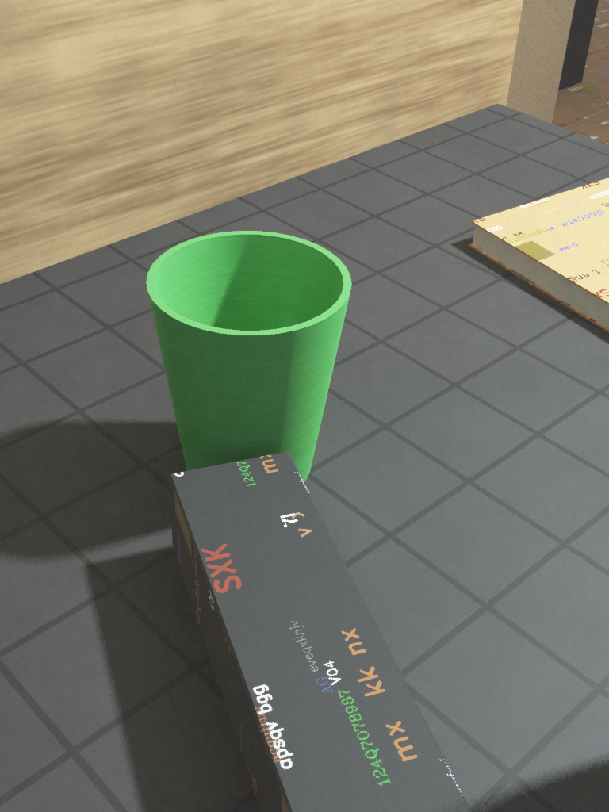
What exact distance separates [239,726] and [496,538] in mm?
138

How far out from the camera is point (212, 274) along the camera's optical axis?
406 millimetres

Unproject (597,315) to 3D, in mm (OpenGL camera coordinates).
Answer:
(153, 47, -524)

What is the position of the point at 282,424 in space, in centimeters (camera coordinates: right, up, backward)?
(-0.8, -0.7, -37.9)

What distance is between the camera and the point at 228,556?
331 mm

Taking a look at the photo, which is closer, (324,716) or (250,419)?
(324,716)

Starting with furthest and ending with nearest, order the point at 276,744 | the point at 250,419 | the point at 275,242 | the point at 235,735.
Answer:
the point at 275,242 → the point at 250,419 → the point at 235,735 → the point at 276,744

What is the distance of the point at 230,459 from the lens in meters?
0.389

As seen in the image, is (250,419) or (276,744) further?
(250,419)

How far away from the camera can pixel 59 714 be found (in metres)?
0.326

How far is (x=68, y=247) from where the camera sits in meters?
0.556

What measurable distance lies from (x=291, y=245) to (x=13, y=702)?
198 millimetres

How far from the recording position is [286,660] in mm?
299

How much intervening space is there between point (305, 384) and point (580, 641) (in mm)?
134

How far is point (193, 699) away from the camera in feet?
1.091

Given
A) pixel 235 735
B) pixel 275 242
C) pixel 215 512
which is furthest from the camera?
pixel 275 242

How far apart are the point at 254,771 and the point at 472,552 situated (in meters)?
0.132

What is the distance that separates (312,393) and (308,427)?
0.018m

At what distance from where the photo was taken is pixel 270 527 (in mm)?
343

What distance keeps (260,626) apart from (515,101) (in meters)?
1.517

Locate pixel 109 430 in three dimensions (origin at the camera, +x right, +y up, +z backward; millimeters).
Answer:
(-85, -11, -442)

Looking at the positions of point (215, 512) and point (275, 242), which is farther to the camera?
point (275, 242)

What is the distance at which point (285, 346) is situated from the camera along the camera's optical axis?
35.1 cm
